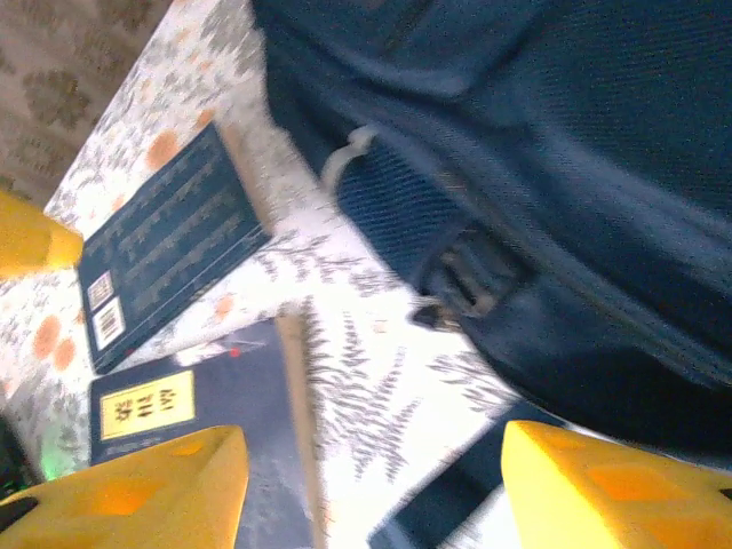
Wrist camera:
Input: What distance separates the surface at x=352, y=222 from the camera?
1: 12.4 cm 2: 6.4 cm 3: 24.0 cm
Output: 3
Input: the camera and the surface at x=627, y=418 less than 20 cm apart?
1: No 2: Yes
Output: 2
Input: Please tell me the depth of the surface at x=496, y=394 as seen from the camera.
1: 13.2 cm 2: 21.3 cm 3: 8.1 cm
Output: 2
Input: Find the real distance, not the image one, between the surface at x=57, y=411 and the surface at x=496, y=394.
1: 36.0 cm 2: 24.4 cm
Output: 1
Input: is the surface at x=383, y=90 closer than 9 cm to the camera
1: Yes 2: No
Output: 2
